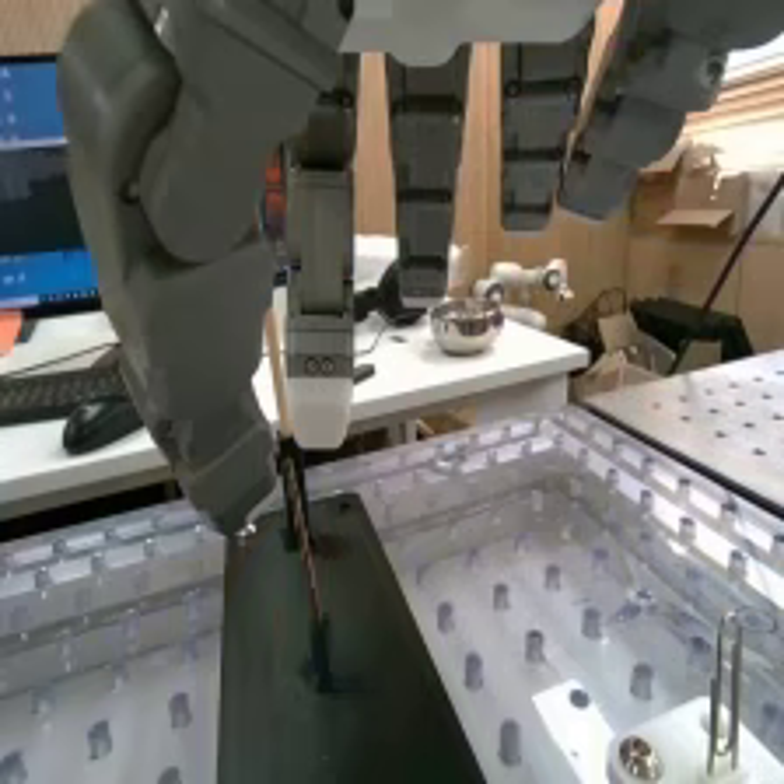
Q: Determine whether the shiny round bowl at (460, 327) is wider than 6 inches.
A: no
